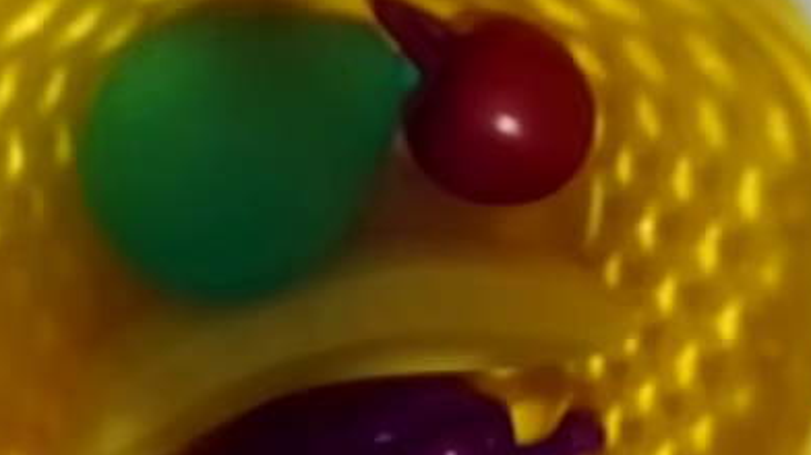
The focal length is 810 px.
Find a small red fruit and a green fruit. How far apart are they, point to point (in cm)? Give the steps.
Small red fruit: at (503, 108), depth ≈ 17.5 cm
Green fruit: at (243, 127), depth ≈ 16.2 cm
Offset across the image ≈ 5.7 cm
Depth offset = 17.5 − 16.2 = 1.3 cm
Total distance = √(offset across the image² + depth offset²) = √(5.7² + 1.3²) = 5.8 cm
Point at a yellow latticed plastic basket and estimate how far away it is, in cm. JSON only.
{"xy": [710, 216], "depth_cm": 17.7}
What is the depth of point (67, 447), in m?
0.185
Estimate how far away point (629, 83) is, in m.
0.183
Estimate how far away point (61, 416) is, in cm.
18.2
